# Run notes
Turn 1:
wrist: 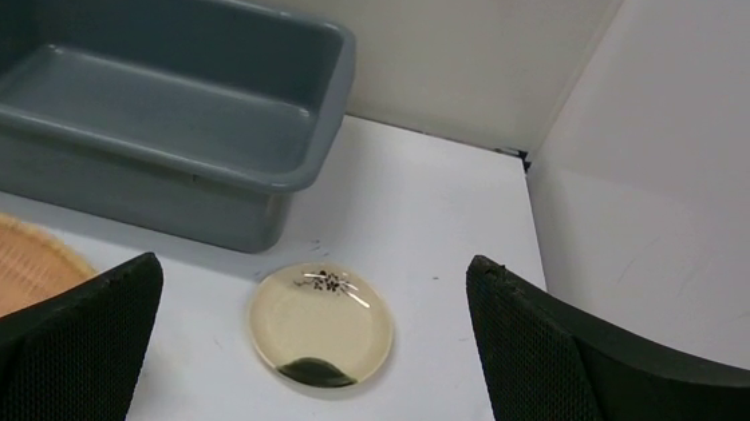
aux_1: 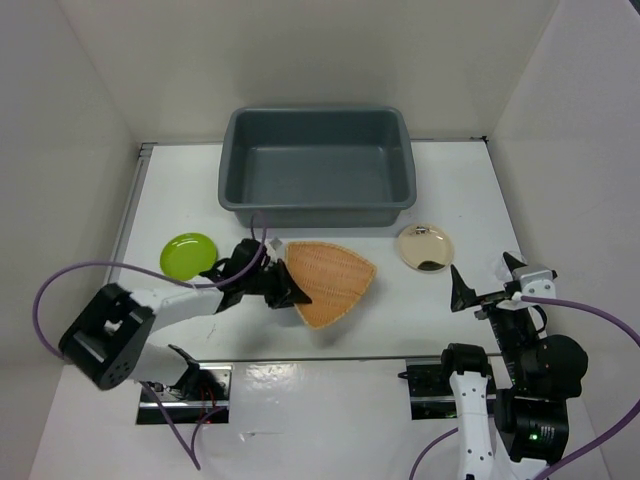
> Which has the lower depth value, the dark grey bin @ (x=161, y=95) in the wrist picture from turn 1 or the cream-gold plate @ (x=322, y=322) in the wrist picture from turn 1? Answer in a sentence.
The cream-gold plate is closer.
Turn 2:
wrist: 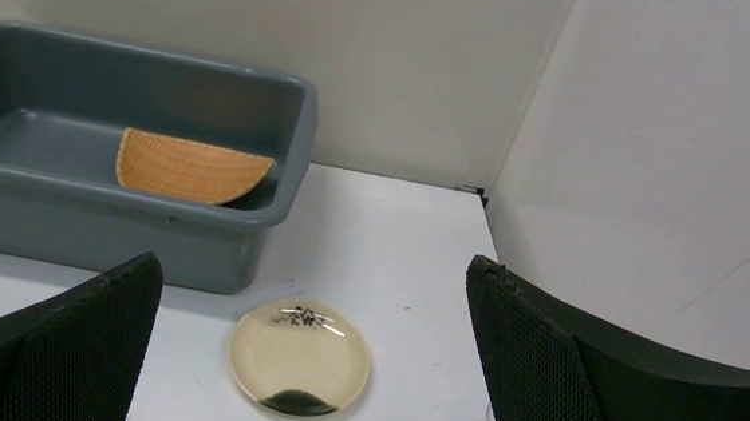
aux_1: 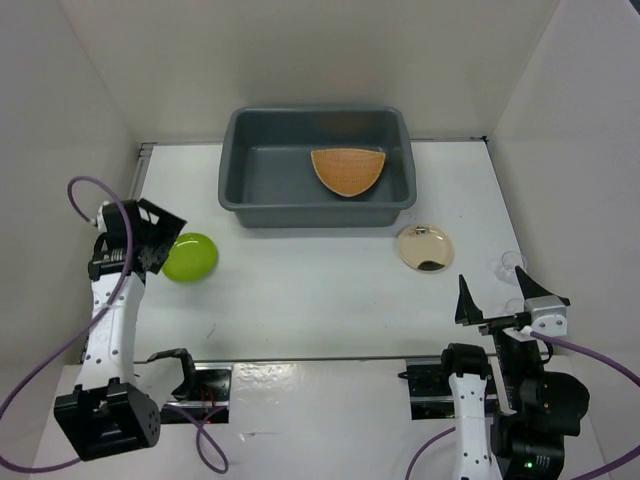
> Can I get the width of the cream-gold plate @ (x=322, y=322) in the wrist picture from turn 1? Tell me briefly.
Around 150 mm across.
